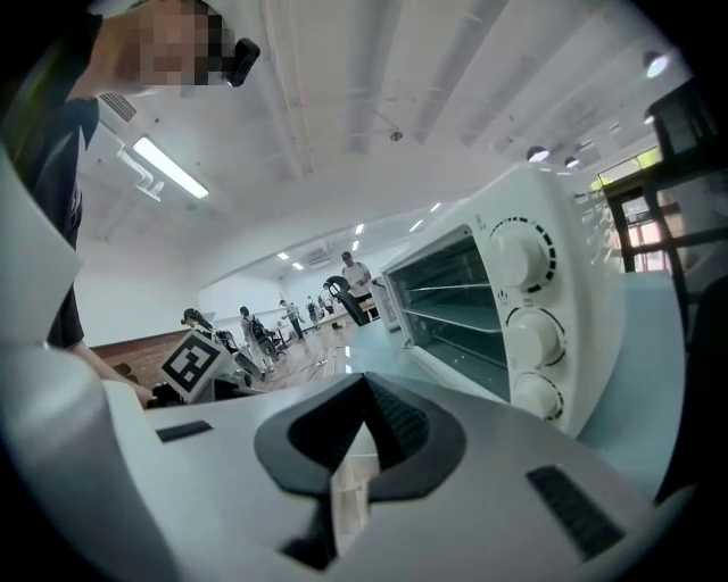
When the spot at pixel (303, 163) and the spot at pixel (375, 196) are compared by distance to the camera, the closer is the spot at pixel (303, 163).
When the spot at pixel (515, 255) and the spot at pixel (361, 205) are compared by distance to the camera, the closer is the spot at pixel (515, 255).
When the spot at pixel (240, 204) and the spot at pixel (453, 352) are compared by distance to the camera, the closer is the spot at pixel (453, 352).
